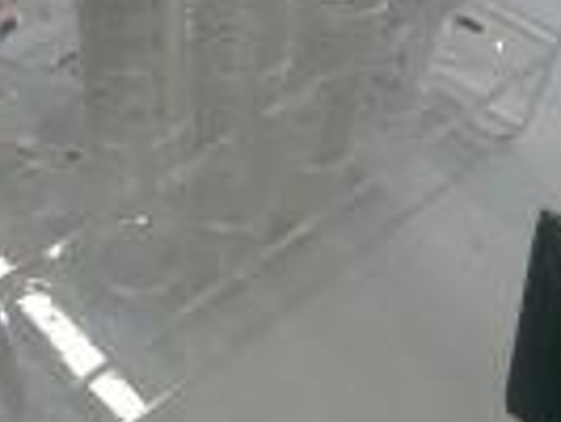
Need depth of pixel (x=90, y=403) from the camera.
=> Depth: 18.7 centimeters.
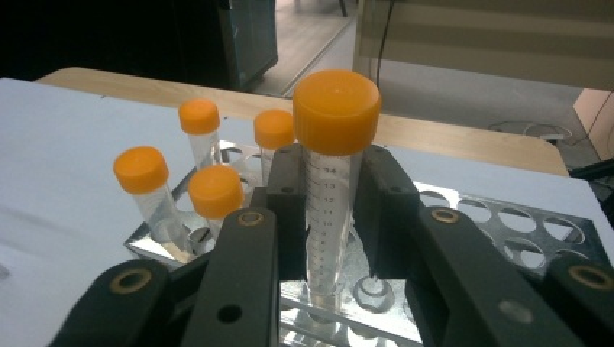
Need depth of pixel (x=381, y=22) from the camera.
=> Depth: 132.9 centimeters.
